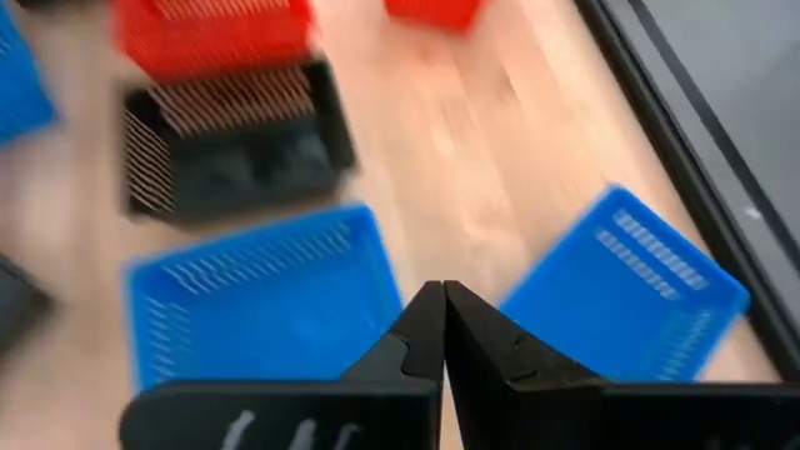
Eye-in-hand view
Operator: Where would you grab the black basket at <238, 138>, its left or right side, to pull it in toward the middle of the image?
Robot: Right
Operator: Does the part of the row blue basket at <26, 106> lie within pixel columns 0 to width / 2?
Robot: Yes
